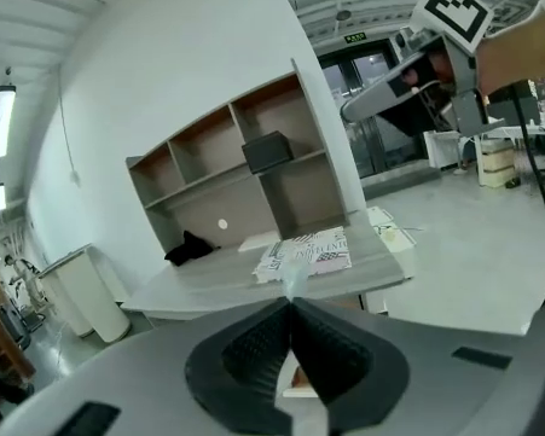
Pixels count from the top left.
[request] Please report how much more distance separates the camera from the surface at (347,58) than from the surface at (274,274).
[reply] 75.7 in
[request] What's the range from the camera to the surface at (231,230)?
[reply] 35.9 in
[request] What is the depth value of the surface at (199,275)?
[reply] 27.6 in
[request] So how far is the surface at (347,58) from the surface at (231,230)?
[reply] 141.5 in
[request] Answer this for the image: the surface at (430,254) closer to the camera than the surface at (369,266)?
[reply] no
